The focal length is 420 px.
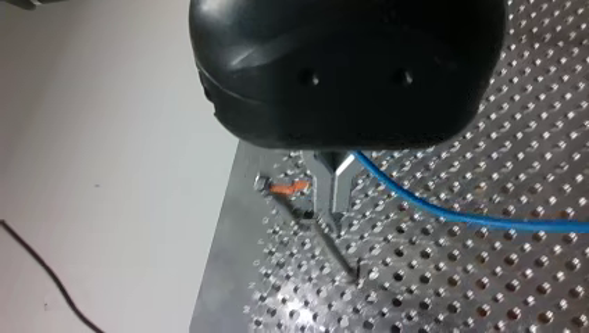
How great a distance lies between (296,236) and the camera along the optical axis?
374 millimetres

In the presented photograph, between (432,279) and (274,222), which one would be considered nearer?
(432,279)

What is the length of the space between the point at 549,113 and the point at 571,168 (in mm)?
55

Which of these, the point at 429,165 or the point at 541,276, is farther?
the point at 429,165

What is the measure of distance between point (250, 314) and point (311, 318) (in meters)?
0.053

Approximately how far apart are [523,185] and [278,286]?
215 mm

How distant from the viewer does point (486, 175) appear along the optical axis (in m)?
0.350

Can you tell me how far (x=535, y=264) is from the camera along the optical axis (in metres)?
0.310

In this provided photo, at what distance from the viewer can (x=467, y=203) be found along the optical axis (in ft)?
1.130

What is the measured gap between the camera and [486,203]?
340 mm

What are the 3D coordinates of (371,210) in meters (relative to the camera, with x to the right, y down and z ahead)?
(0.064, 0.030, 0.365)

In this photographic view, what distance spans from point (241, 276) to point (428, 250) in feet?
0.527

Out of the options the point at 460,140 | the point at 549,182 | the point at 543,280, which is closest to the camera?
the point at 543,280

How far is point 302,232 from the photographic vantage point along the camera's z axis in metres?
0.373

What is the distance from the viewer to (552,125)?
356 millimetres

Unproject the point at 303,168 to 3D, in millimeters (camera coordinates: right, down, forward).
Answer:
(5, -7, 405)

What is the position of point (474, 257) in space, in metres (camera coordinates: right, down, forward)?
(0.134, 0.062, 0.323)

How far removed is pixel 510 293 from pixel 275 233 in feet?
0.630

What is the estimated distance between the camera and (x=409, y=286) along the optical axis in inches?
12.91

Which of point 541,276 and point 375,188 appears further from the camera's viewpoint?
point 375,188

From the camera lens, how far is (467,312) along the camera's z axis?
30.8cm

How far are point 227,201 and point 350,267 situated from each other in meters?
0.142

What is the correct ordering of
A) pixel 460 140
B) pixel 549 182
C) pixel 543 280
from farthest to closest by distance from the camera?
1. pixel 460 140
2. pixel 549 182
3. pixel 543 280
